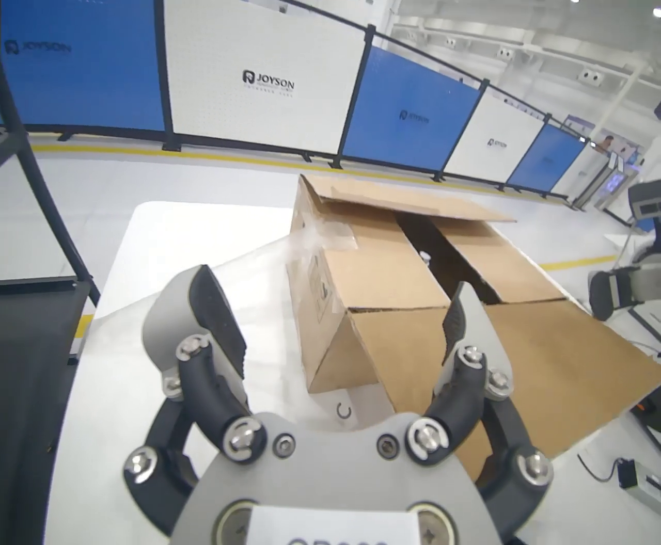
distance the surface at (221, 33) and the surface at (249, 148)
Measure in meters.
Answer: 0.81
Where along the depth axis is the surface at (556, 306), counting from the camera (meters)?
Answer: 0.27
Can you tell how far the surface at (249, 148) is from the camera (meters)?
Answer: 2.19
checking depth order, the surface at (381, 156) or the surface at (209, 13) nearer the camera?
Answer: surface at (209, 13)
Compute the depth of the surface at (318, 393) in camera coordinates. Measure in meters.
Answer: 0.30
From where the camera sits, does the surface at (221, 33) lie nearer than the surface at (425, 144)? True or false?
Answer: True
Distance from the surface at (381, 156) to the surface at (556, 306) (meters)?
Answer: 2.81
